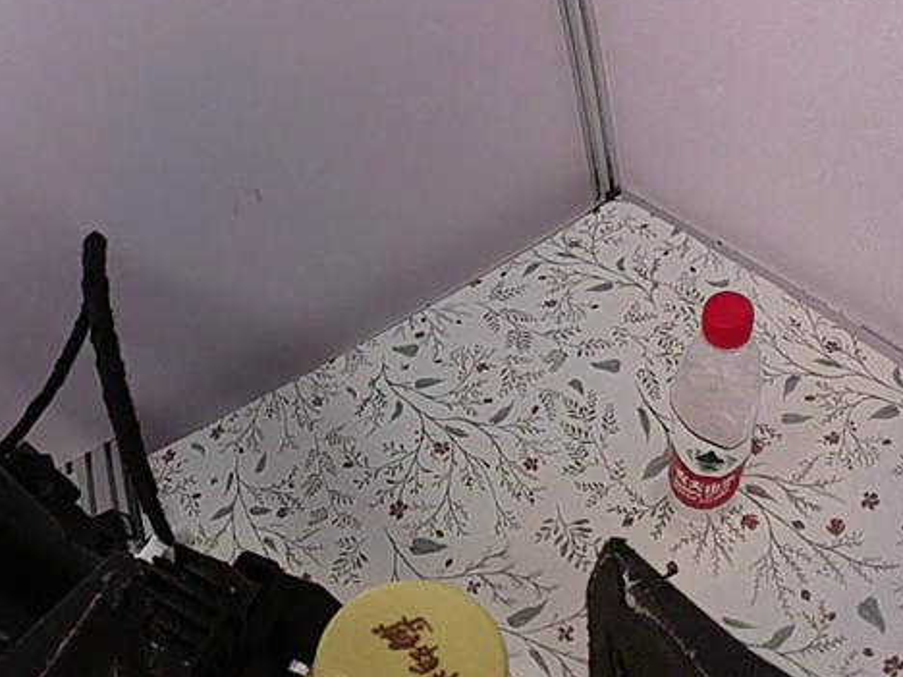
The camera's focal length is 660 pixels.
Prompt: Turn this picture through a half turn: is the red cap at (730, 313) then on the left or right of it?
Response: Left

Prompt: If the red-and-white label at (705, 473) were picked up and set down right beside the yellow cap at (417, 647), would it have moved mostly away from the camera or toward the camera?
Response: Toward the camera

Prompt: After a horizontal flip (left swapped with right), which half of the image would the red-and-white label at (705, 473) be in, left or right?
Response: Left

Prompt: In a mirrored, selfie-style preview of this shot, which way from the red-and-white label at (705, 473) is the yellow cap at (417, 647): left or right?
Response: Right

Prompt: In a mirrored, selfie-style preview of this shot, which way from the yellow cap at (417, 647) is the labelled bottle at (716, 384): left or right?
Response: Left

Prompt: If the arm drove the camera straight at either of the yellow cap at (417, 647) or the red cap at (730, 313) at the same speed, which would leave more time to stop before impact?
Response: The red cap

